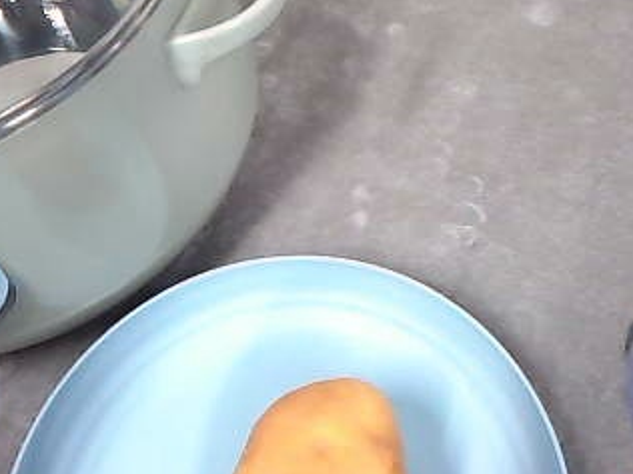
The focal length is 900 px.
How far is the surface at (x=533, y=87) from where the picture was taken, in cm?
Answer:
~43.6cm
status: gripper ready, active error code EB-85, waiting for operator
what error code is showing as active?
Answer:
EB-85
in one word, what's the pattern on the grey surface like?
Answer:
mottled
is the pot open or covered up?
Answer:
looks open at the top
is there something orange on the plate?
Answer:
yes, there is
